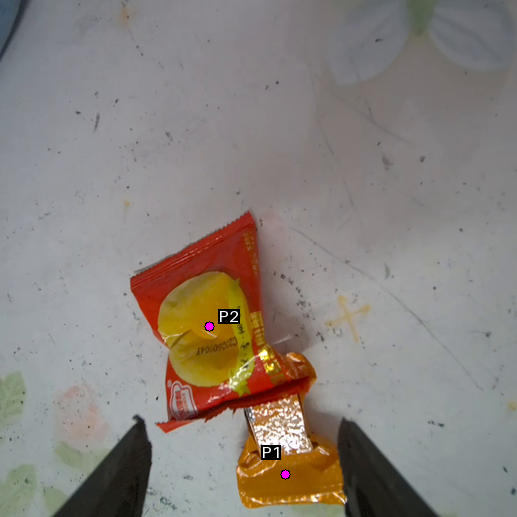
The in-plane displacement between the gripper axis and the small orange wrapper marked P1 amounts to 26 millimeters right and 87 millimeters down.
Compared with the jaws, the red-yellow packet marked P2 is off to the left.
